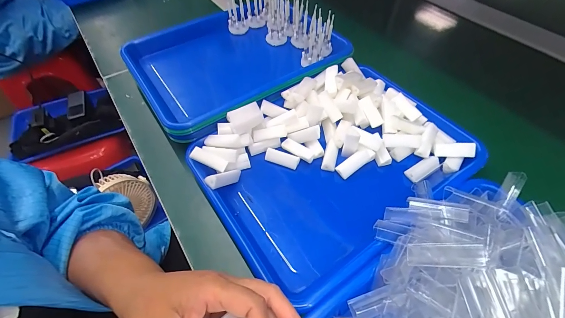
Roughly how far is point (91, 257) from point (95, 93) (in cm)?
84.4

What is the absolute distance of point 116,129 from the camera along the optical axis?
2.656ft

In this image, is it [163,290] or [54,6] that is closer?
[163,290]

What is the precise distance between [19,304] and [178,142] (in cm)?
22.4

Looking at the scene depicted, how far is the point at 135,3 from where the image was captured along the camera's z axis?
67.9cm

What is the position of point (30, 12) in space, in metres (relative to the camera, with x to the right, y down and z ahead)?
(-0.790, -0.460, 0.848)

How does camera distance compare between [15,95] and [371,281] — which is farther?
[15,95]

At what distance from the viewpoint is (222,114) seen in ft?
1.204

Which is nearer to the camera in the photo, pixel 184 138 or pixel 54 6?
pixel 184 138

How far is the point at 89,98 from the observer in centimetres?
87.9

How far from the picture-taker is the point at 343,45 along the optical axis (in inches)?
18.30

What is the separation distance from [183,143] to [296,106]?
0.550 feet

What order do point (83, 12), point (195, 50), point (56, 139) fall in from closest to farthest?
1. point (195, 50)
2. point (83, 12)
3. point (56, 139)

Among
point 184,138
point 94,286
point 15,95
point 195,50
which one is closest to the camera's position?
point 94,286

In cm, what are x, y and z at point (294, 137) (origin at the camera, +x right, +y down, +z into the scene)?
(1.8, -3.0, 38.4)

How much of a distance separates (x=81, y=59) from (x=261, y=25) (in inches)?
34.91

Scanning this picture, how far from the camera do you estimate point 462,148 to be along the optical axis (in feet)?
1.138

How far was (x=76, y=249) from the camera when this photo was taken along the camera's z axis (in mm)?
270

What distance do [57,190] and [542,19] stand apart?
2.144 m

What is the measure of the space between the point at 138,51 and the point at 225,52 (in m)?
0.155

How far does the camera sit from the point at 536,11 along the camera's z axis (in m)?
1.414

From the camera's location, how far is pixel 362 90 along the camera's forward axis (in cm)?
40.9

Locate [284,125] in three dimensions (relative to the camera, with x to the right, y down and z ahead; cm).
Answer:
(0.3, -4.7, 37.9)
